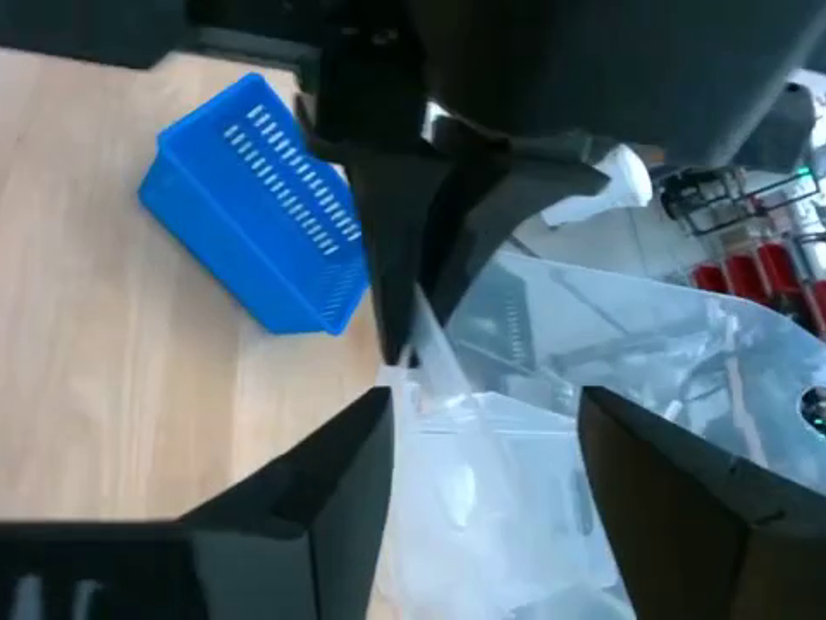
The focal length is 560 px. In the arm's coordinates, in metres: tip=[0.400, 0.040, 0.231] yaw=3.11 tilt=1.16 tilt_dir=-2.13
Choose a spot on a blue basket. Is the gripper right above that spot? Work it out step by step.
Blue basket: pixel (248, 198)
Where the gripper would land: (44, 541)
Error right in the image ≈ 0.054 m
Error up in the image ≈ 0.237 m
Image right, in the arm's axes = (cos(yaw), sin(yaw)) = (cos(3.11), sin(3.11)) = (-1.000, 0.032)
Image up, in the arm's axes = (-sin(yaw), cos(yaw)) = (-0.032, -1.000)
Move = error right * image right + error up * image up = 0.054 * (-1.000, 0.032) + 0.237 * (-0.032, -1.000) = (-0.062, -0.235) m
Target = tip + move = (0.400, 0.040) + (-0.062, -0.235) = (0.338, -0.195) m
Length of the move = sqrt((-0.062)^2 + (-0.235)^2) = 0.243 m
Lined up (within 0.02 m)? 0.243 >= 0.02, so no
